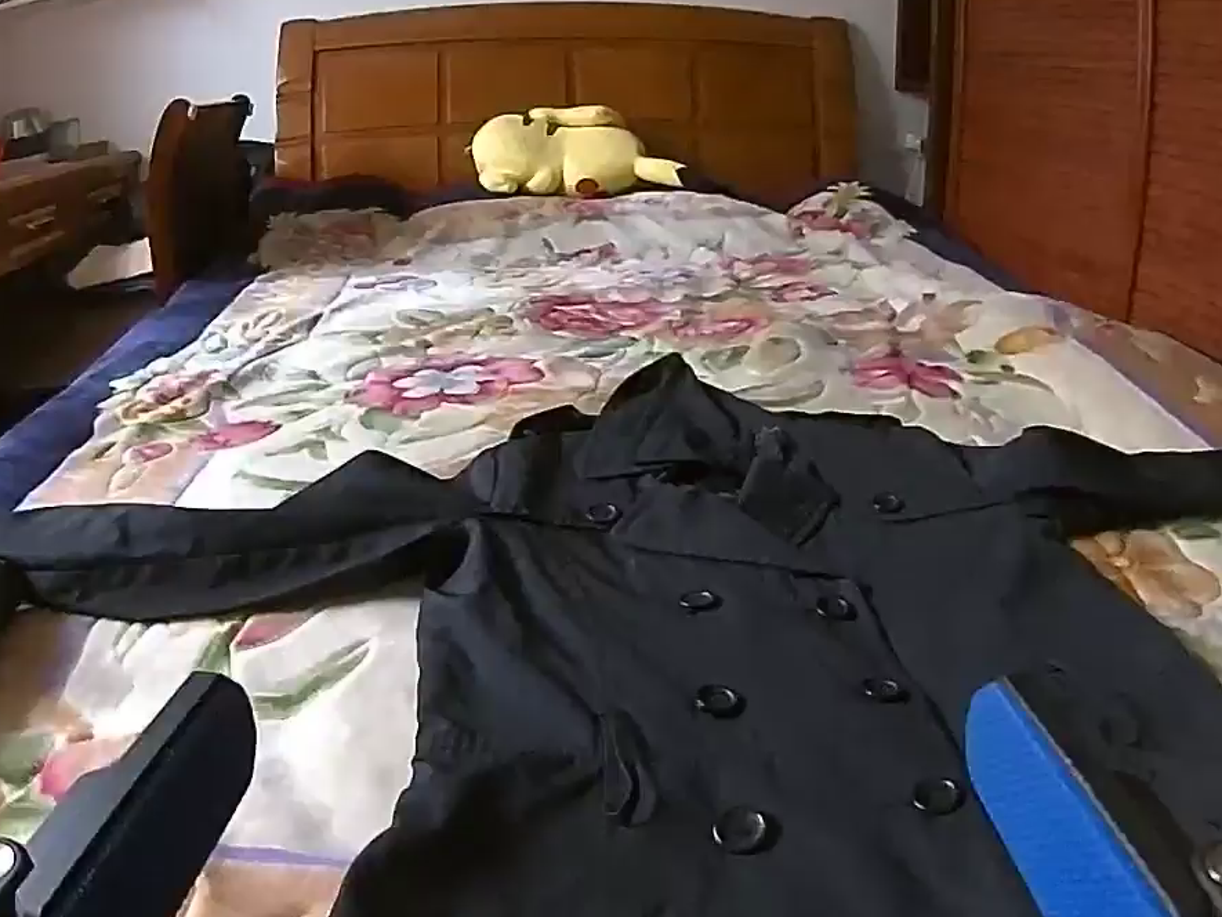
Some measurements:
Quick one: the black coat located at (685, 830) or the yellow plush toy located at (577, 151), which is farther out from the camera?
The yellow plush toy
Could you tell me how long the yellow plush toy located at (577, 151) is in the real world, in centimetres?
36.6 cm
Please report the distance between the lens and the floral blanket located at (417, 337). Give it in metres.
1.073 m
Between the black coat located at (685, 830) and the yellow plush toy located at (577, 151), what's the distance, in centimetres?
164.1 cm
